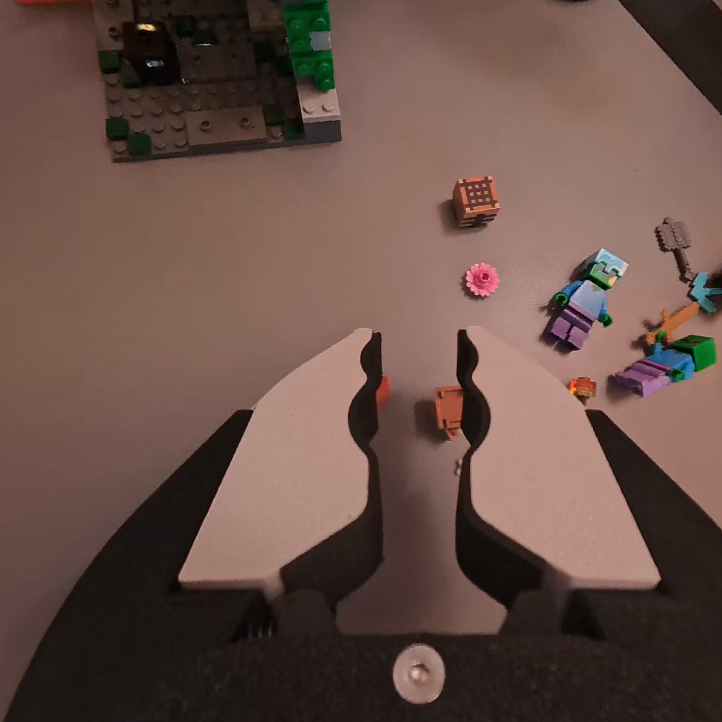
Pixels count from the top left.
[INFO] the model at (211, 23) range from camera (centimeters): 21.3
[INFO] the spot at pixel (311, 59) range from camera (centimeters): 17.7
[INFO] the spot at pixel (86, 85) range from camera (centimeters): 21.2
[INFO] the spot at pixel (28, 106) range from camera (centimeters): 21.0
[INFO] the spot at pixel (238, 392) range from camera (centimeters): 18.8
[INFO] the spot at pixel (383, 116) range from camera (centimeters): 20.9
